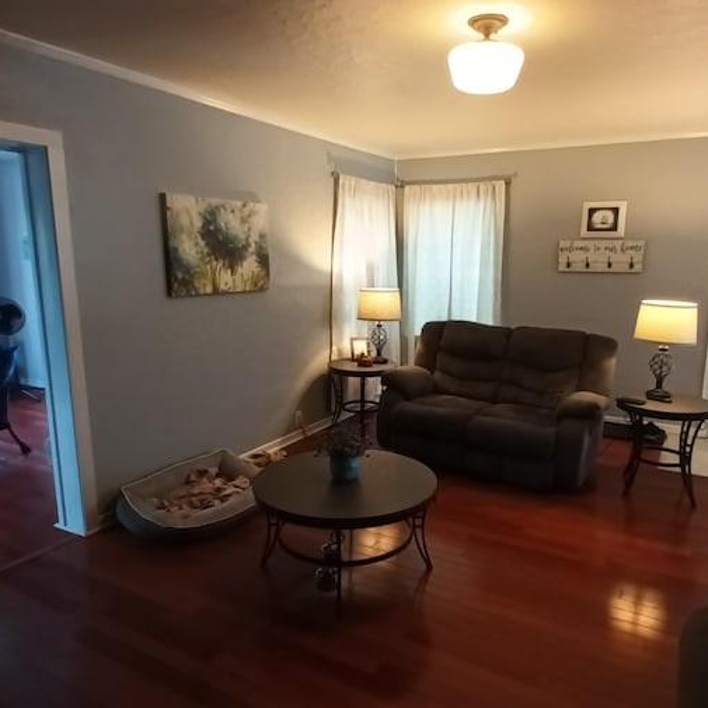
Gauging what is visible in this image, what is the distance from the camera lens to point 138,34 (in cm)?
254

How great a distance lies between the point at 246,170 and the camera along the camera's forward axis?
3.90 metres

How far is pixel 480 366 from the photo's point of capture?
4.35 m

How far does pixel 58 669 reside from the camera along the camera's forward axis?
2.12m

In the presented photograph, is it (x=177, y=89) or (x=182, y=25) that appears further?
(x=177, y=89)

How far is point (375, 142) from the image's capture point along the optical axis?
4.92 m

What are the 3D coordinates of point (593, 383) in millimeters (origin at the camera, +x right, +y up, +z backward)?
(1674, -205, -3857)

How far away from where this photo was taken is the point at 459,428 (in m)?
3.75

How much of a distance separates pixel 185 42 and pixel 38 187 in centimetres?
98

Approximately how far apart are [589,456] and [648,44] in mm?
2331

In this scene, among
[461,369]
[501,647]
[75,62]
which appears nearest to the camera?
[501,647]

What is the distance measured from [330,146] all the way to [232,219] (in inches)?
54.6

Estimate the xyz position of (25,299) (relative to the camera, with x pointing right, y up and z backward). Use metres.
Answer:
(-3.52, 0.59, -6.37)

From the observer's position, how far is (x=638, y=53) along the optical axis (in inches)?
101

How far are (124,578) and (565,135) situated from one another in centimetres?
435

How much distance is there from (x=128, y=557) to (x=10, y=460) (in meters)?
1.95

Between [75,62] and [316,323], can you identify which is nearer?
[75,62]

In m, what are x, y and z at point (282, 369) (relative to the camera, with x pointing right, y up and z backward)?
(-0.54, -0.12, -4.41)

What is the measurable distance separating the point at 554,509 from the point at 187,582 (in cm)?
208

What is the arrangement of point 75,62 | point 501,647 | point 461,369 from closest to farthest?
1. point 501,647
2. point 75,62
3. point 461,369

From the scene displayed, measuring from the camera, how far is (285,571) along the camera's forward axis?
2730 mm

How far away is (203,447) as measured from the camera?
3.79 meters

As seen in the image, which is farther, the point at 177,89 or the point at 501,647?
the point at 177,89
